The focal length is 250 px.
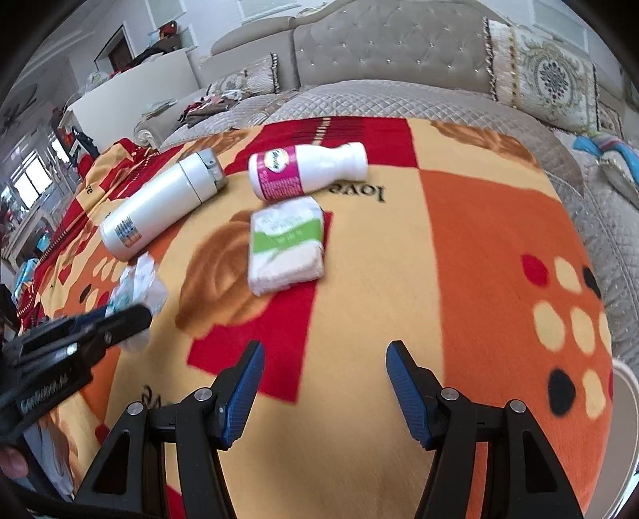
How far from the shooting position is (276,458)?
108 millimetres

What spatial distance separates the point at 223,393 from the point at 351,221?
16.0 centimetres

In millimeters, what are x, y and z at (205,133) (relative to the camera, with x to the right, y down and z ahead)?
(-564, -724, 934)

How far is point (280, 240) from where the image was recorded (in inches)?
6.82

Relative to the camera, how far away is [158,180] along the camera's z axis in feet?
0.716

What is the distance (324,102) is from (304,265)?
937 millimetres

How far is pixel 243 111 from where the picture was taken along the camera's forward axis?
953mm

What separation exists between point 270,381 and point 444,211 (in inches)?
7.32

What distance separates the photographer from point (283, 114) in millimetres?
840

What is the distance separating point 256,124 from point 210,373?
107.4cm

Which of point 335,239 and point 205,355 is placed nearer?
point 205,355

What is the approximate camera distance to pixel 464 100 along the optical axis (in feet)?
2.157

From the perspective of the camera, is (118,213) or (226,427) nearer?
(226,427)

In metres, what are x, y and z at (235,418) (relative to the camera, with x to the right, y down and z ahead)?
(-0.030, 0.046, 0.072)

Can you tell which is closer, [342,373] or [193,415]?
[193,415]

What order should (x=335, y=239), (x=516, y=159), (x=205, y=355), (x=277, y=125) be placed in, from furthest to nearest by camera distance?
(x=277, y=125)
(x=516, y=159)
(x=335, y=239)
(x=205, y=355)

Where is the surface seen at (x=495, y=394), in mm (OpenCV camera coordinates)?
(97, 62, 103)

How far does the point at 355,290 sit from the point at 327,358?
4.8 centimetres

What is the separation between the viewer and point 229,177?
290mm

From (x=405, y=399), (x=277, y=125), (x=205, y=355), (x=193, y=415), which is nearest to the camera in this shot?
(x=193, y=415)

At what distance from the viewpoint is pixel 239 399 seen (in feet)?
0.260

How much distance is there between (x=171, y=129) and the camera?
112.1 centimetres

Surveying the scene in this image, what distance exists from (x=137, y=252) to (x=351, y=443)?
300 millimetres
